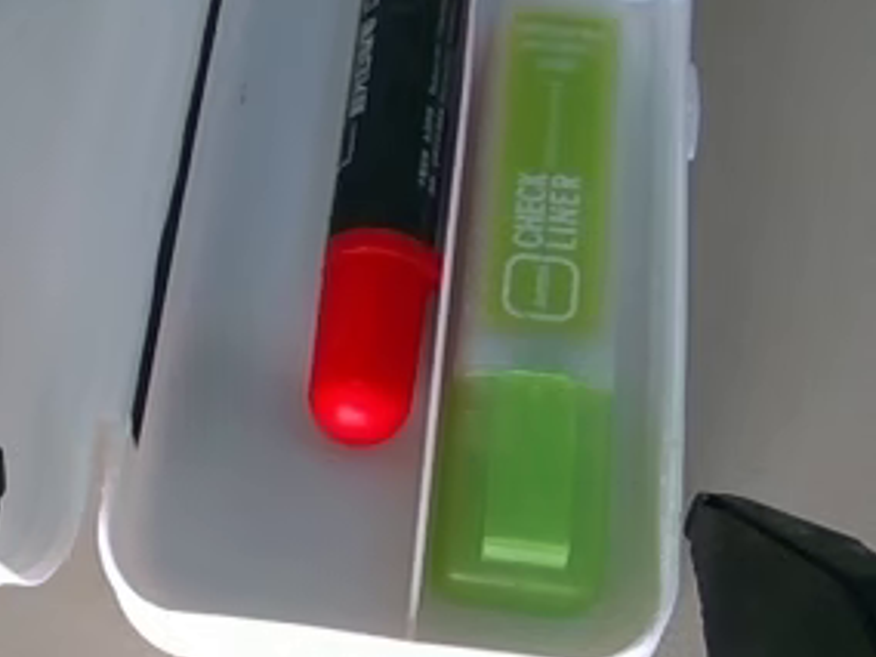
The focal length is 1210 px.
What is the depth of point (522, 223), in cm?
19.6
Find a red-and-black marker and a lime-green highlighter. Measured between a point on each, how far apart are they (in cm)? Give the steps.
Red-and-black marker: at (399, 137), depth ≈ 19.6 cm
Lime-green highlighter: at (522, 491), depth ≈ 17.9 cm
Difference in the image plane ≈ 6.0 cm
Depth difference = 19.6 - 17.9 = 1.7 cm
Total distance = sqrt(difference in the image plane^2 + depth difference^2) = sqrt(6.0^2 + 1.7^2) = 6.2 cm
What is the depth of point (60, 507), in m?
0.183
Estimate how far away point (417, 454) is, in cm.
19.5
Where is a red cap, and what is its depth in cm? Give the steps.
Position in the image: (377, 279)
Edge pixels: (347, 443), (390, 231)
Size in the image = sqrt((390 - 347)^2 + (443 - 231)^2) = 216 px
Real size ≈ 3.4 cm
Depth = focal length * real size / size in the image = 1210 * 3.4 / 216 = 19.0 cm
